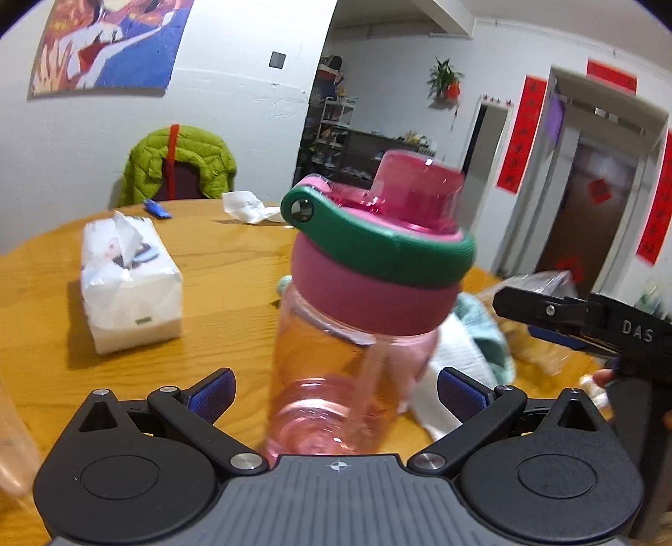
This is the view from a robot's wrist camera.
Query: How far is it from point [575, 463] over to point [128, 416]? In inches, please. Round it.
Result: Estimated: 5 in.
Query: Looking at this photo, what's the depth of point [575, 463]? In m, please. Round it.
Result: Roughly 0.05 m from the viewpoint.
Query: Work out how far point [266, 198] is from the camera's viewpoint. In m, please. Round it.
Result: Approximately 1.71 m.
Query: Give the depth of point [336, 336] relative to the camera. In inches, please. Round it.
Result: The depth is 4 in.
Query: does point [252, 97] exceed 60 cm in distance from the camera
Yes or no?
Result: yes
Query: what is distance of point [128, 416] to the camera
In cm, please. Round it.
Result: The camera is 7 cm from point [128, 416].
